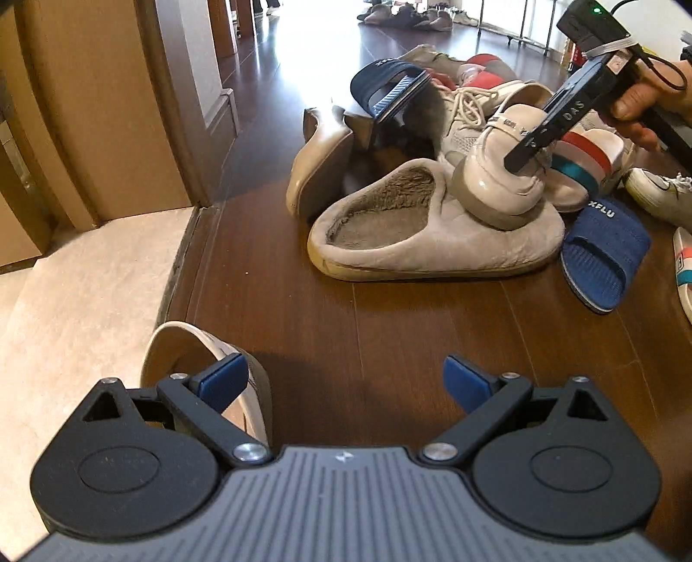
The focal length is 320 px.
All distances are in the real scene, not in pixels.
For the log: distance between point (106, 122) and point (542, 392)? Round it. Just about 0.41 m.
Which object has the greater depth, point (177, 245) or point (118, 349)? I think point (177, 245).
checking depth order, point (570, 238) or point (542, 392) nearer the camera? Looks like point (542, 392).
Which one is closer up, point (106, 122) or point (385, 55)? I'd say point (106, 122).
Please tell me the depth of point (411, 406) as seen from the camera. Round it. Close to 0.22 m.
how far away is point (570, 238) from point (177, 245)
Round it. Close to 0.43 m.
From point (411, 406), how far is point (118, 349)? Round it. It comes to 0.26 m.
